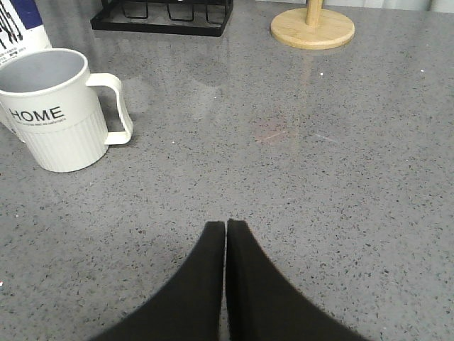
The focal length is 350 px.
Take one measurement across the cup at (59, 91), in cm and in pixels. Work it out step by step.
Real size ≈ 11.9 cm
Edge pixels: (42, 51), (91, 163)
Apparent size = √((91 − 42)² + (163 − 51)²) = 122 px
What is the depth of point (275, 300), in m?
0.070
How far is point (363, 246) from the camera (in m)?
0.288
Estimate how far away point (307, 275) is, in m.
0.271
